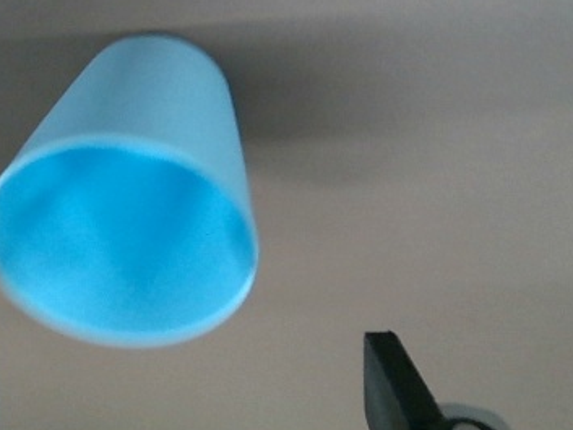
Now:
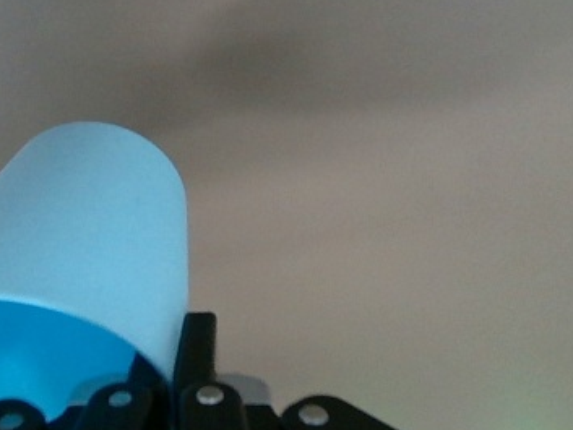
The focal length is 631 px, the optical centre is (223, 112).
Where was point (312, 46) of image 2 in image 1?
hidden
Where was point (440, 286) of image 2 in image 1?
[167, 382]
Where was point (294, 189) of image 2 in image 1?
hidden
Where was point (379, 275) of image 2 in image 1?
[110, 365]
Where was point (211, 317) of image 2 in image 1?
on the gripper
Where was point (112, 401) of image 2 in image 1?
on the gripper
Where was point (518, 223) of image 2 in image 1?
[234, 333]
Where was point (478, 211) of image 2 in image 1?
hidden
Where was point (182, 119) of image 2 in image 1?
out of view
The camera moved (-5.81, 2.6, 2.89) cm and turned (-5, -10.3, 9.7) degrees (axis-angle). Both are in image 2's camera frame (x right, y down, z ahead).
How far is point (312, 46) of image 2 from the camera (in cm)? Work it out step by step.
In image 1: hidden, so can't triangulate
Depth by eye ≈ 24.4 cm
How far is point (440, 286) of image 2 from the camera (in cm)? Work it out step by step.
In image 1: (167, 382)
Lens distortion: small
Corrected for the turn = (167, 382) rotated by (5, 10.3, -9.7) degrees = (321, 317)
Shift in x = 321 - 440 = -119 px
Pixels from centre = 321 - 223 = 98 px
Depth = (focal length * move right - pixels from centre * move ahead) / shift = (631 * (-5.81) - 98 * 2.89) / (-119) = (-3666.11 - 283.22) / (-119) = -3949.33 / (-119) = 33.2 cm
